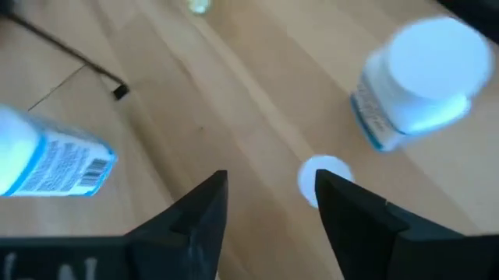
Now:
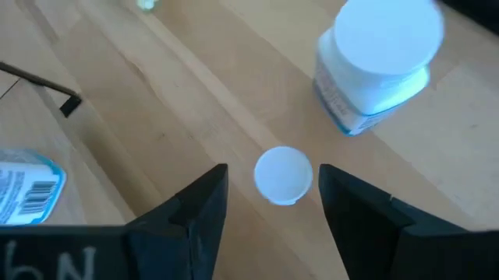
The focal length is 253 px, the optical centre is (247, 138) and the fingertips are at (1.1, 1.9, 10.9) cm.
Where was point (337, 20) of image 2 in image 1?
[393, 45]
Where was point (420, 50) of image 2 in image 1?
[467, 80]
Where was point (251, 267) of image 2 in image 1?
[274, 263]
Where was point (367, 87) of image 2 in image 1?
[410, 108]
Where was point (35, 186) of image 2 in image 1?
[94, 162]
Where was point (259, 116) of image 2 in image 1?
[294, 123]
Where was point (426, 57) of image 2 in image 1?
[470, 87]
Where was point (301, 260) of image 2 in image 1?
[322, 262]
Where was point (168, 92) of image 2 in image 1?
[210, 91]
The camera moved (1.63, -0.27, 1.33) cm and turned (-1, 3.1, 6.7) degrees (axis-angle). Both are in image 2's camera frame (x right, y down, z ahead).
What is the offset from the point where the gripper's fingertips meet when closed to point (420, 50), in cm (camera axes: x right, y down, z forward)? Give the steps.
Match in image 1: (467, 80)
Lens distortion: small
Without the rotation = (467, 80) rotated by (1, -3.1, -6.7) degrees = (437, 54)
Parallax in x = 437 - 420 = 17 px
Pixels from centre = 437 - 247 = 190 px
Depth = (focal length × move right - pixels from centre × move ahead) / parallax = (253 × 1.63 - 190 × 1.33) / 17 = (412.39 - 252.7) / 17 = 159.69 / 17 = 9.4 cm
Right of the camera = (x - centre x) × depth / focal length = (420 - 247) × 9.4 / 253 = 6.4 cm
Down from the camera = (y - centre y) × depth / focal length = (50 - 138) × 9.4 / 253 = -3.3 cm
From the fingertips = (right, down, depth) - fingertips = (6.4, -3.3, 9.4) - (1.1, 1.9, 10.9) = (5.3, -5.2, -1.5) cm
Is that point where the fingertips would close? no
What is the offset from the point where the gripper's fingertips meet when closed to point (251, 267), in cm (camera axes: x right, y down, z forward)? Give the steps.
Match in image 1: (274, 263)
Lens distortion: small
Without the rotation = (274, 263) rotated by (1, -3.1, -6.7) degrees = (274, 254)
Parallax in x = 274 - 251 = 23 px
Pixels from centre = 274 - 247 = 27 px
Depth = (focal length × move right - pixels from centre × move ahead) / parallax = (253 × 1.63 - 27 × 1.33) / 23 = (412.39 - 35.91) / 23 = 376.48 / 23 = 16.4 cm
Right of the camera = (x - centre x) × depth / focal length = (251 - 247) × 16.4 / 253 = 0.3 cm
Down from the camera = (y - centre y) × depth / focal length = (267 - 138) × 16.4 / 253 = 8.4 cm
From the fingertips = (right, down, depth) - fingertips = (0.3, 8.4, 16.4) - (1.1, 1.9, 10.9) = (-0.8, 6.5, 5.5) cm
Is that point where the fingertips would close? no
